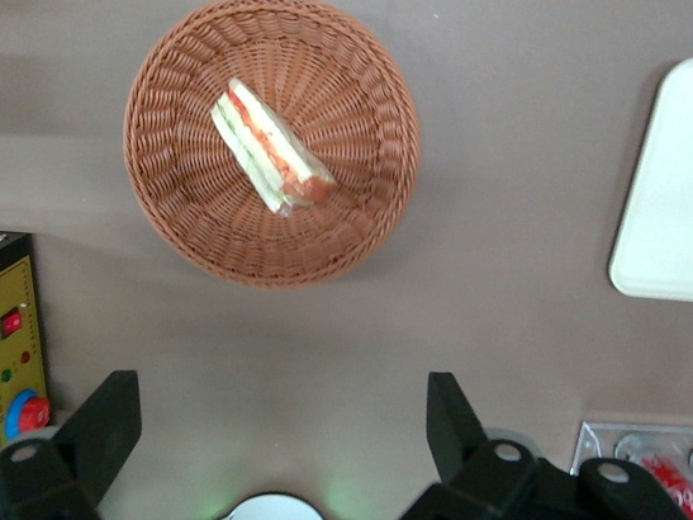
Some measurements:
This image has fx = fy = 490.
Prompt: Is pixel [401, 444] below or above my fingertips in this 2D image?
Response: In the 2D image, pixel [401, 444] is below the fingertips.

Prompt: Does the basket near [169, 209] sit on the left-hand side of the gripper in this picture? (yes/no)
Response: Yes.

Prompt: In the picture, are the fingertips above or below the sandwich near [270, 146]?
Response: In the picture, the fingertips are below the sandwich near [270, 146].

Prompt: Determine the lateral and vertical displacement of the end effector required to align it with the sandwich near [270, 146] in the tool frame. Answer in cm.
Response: The gripper should go 3.4 cm left and 7.3 cm up.

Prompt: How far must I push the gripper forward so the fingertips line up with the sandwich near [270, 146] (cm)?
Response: 29.4 cm in the pointing direction.

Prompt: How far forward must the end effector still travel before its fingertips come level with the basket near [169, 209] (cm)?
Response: 36.6 cm forward.

